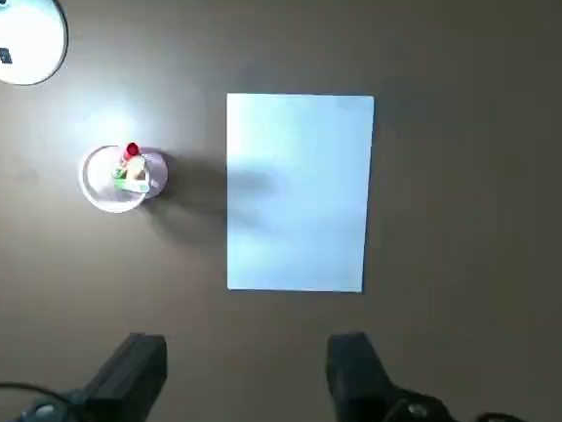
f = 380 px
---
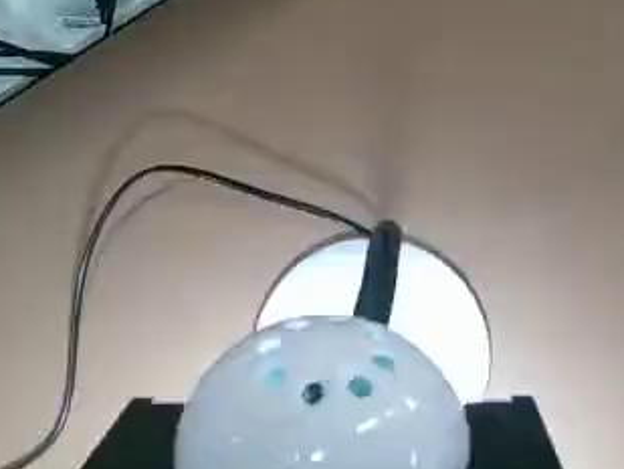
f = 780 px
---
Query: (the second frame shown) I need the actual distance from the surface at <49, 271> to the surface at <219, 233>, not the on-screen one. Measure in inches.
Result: 4.3
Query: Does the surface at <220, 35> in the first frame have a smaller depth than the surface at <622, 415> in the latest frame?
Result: No
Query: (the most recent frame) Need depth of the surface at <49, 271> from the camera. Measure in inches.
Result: 20.0
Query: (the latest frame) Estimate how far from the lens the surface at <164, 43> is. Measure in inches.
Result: 20.9
